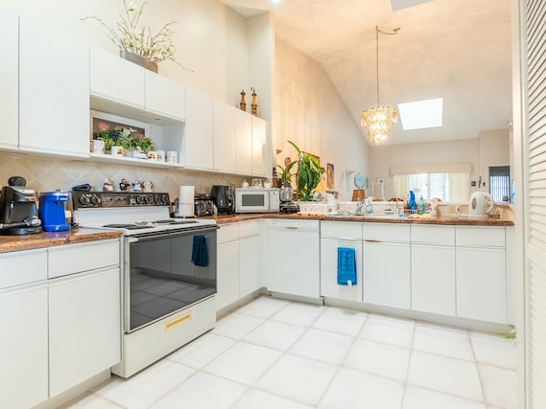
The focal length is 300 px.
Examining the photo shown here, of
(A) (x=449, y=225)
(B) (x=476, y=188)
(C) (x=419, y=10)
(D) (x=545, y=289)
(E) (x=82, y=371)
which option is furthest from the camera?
(B) (x=476, y=188)

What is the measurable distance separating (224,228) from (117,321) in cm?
111

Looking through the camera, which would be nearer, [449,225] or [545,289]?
[545,289]

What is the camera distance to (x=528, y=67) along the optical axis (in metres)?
1.18

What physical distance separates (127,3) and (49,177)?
5.20 ft

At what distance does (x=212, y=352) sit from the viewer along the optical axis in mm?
2079

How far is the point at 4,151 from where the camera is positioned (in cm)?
173

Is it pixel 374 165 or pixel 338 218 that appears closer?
pixel 338 218

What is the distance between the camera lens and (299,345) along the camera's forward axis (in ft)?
7.09

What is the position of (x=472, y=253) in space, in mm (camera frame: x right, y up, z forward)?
(1554, -381, 2305)

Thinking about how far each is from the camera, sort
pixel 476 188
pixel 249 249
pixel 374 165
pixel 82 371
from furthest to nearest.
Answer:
pixel 374 165
pixel 476 188
pixel 249 249
pixel 82 371

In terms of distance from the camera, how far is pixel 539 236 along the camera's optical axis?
1.08m

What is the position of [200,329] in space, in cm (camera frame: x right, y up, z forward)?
(-55, -96, 228)

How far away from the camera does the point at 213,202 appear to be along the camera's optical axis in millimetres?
3177

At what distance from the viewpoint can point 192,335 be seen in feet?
7.23

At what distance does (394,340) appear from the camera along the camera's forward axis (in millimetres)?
2220

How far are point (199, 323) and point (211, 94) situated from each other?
95.4 inches

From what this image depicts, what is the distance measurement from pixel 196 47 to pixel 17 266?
2.71m

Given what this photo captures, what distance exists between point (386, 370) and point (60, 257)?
194 centimetres

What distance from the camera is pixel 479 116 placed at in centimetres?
697

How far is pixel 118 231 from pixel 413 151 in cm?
903

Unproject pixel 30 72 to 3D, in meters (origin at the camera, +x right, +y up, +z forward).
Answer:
(-1.33, 0.73, 1.66)

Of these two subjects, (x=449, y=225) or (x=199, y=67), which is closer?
(x=449, y=225)
